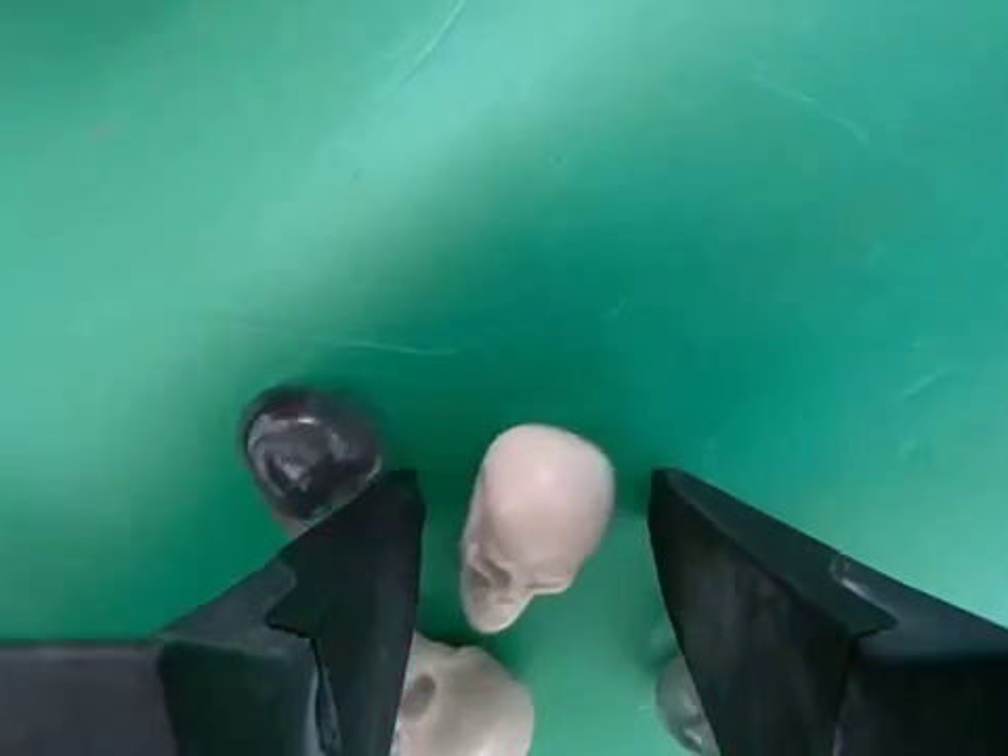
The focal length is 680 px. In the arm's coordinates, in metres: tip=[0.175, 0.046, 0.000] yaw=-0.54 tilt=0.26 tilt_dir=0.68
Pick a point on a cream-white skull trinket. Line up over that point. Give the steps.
Cream-white skull trinket: at (538, 521)
Where the gripper would land: (535, 503)
Offset right in the image ≈ -0.002 m
Offset up in the image ≈ 0.002 m
Image right, in the arm's axes = (cos(yaw), sin(yaw)) = (cos(-0.54), sin(-0.54)) = (0.858, -0.514)
Image up, in the arm's axes = (-sin(yaw), cos(yaw)) = (0.514, 0.858)
Move = offset right × image right + offset up × image up = -0.002 × (0.858, -0.514) + 0.002 × (0.514, 0.858) = (-0.001, 0.003) m
Target = tip + move = (0.175, 0.046) + (-0.001, 0.003) = (0.174, 0.049) m
Length of the move = √((-0.001)² + 0.003²) = 0.003 m
Lined up to begin with (within 0.02 m)? 0.003 < 0.02, so yes
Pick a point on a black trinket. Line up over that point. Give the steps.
Black trinket: at (305, 446)
Where the gripper would land: (535, 503)
Offset right in the image ≈ -0.035 m
Offset up in the image ≈ 0.012 m
Image right, in the arm's axes = (cos(yaw), sin(yaw)) = (cos(-0.54), sin(-0.54)) = (0.858, -0.514)
Image up, in the arm's axes = (-sin(yaw), cos(yaw)) = (0.514, 0.858)
Move = offset right × image right + offset up × image up = -0.035 × (0.858, -0.514) + 0.012 × (0.514, 0.858) = (-0.024, 0.028) m
Target = tip + move = (0.175, 0.046) + (-0.024, 0.028) = (0.151, 0.074) m
Length of the move = √((-0.024)² + 0.028²) = 0.037 m
Lined up to begin with (within 0.02 m)? 0.037 ≥ 0.02, so no
